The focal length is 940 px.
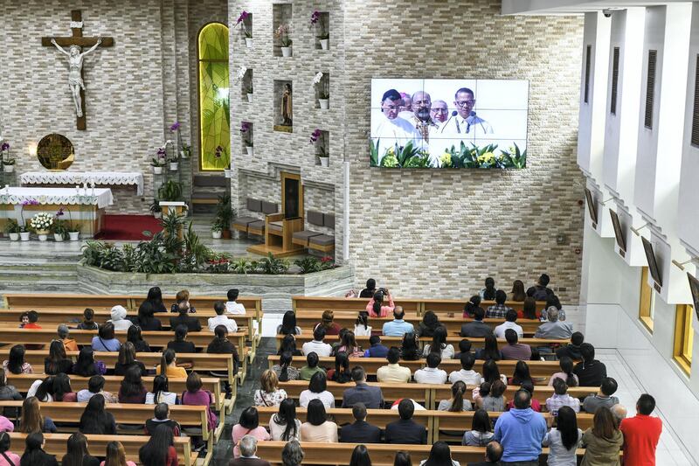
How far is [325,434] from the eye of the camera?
8797mm

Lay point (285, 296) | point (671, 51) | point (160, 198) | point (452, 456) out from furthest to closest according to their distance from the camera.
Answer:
point (160, 198) > point (285, 296) > point (671, 51) > point (452, 456)

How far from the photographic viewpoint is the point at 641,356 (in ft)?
43.4

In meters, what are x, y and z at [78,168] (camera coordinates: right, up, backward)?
(-6.24, 1.49, -21.64)

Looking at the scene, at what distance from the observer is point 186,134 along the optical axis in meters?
22.0

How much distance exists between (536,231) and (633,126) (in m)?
5.30

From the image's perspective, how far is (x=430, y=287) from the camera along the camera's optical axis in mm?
17312

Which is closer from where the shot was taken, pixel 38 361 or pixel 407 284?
pixel 38 361

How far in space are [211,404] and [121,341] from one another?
2.30 meters

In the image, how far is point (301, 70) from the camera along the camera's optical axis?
17984 millimetres

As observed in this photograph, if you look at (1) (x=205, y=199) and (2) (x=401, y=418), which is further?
(1) (x=205, y=199)

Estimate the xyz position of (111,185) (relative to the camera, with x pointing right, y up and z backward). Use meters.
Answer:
(-5.41, 1.07, -21.39)

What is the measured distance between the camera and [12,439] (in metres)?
8.61

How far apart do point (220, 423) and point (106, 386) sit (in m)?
1.34

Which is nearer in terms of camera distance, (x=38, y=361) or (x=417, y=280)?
(x=38, y=361)

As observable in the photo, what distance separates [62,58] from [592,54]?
12.5m

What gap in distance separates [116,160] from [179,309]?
10311 millimetres

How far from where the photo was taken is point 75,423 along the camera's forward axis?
31.6ft

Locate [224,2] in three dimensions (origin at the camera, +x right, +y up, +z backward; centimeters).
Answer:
(-288, 530, -2162)

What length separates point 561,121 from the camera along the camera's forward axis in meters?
16.7

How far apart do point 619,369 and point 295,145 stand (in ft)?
25.4

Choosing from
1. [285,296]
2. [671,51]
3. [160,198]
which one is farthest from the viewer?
[160,198]

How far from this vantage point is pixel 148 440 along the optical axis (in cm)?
843
